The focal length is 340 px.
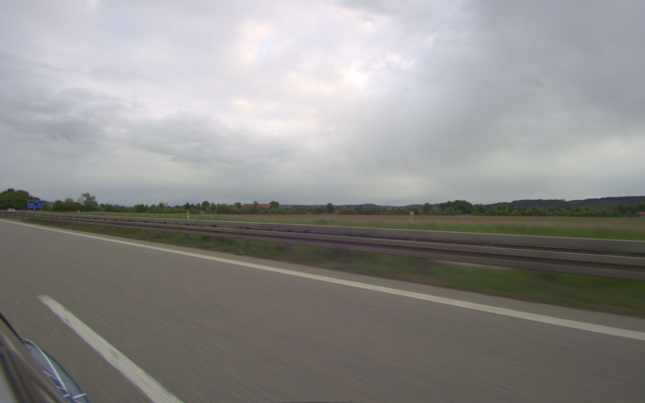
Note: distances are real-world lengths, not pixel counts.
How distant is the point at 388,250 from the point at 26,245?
14.8m

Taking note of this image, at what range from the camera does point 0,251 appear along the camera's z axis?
38.7 ft

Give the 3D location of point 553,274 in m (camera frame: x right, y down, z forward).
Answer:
(4.25, 1.30, 6.05)

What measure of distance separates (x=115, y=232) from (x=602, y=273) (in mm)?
20777

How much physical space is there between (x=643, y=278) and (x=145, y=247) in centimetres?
1325

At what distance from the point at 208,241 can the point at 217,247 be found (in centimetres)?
161

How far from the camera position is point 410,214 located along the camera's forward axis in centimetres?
2432

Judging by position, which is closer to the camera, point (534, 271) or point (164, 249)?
point (534, 271)

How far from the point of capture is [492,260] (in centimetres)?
578

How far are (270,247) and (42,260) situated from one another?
6398 millimetres

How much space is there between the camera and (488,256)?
589cm

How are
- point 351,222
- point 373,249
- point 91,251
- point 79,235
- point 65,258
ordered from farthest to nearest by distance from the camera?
point 351,222 > point 79,235 > point 91,251 > point 65,258 > point 373,249

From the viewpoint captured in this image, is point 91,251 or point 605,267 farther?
point 91,251

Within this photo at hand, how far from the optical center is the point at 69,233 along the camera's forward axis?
2013cm

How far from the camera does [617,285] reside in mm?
5413

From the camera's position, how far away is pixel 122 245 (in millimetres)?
12832

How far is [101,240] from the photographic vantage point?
15372 millimetres

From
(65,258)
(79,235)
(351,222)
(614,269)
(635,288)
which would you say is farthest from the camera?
(351,222)

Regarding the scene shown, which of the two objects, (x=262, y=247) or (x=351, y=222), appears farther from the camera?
(x=351, y=222)

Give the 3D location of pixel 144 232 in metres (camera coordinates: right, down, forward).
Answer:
(-9.16, 1.64, 17.70)

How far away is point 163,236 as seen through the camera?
1523 centimetres

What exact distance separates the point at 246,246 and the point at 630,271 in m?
8.99

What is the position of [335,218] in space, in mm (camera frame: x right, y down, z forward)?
(1629, 1619, 31022)
